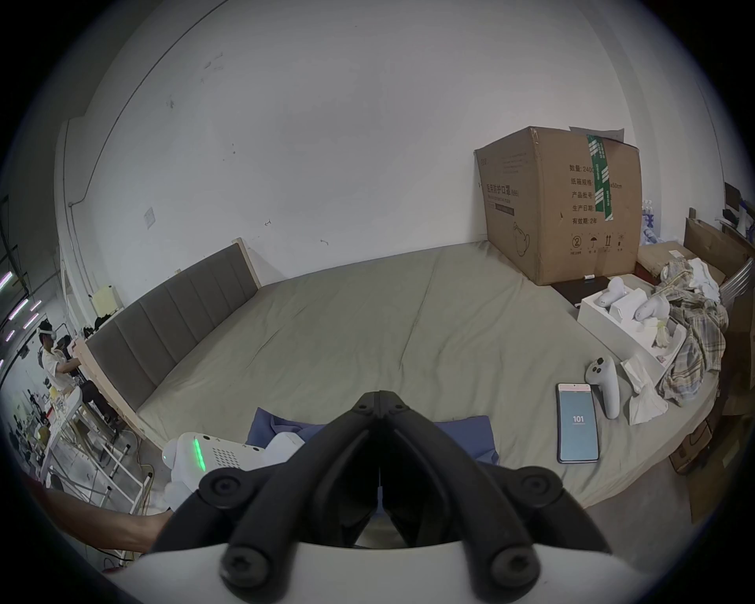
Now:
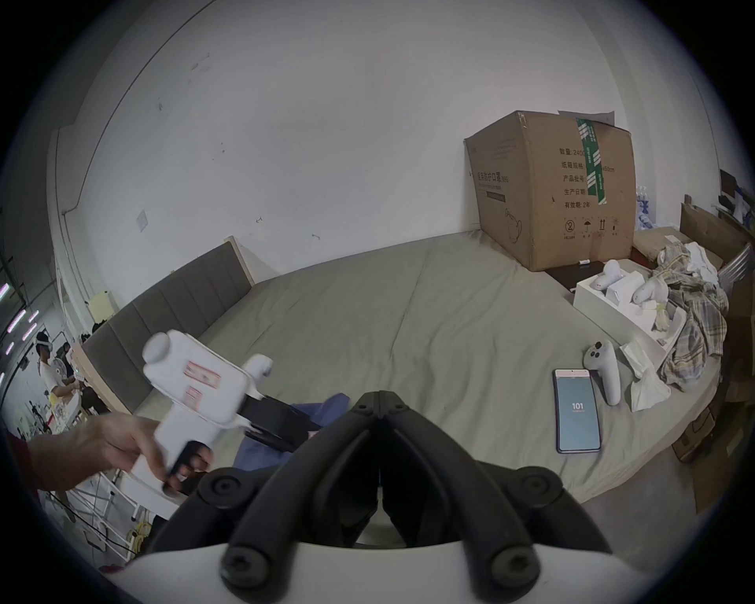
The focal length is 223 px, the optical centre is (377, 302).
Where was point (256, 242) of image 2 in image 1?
[264, 244]
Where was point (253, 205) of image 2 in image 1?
[263, 208]
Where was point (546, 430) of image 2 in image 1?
[548, 442]
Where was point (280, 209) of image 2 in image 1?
[290, 213]
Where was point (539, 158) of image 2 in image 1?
[549, 174]
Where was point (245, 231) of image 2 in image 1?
[253, 233]
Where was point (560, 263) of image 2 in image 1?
[566, 277]
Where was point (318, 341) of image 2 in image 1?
[327, 348]
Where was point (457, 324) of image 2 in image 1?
[465, 337]
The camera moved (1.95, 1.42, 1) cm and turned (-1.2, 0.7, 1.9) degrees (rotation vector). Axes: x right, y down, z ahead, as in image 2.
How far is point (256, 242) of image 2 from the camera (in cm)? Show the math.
Same point in image 1: (264, 244)
Lens distortion: too large to triangulate
Depth ~ 128.9 cm
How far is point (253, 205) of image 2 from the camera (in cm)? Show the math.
Same point in image 1: (263, 208)
Lens distortion: too large to triangulate
Depth ~ 116.7 cm
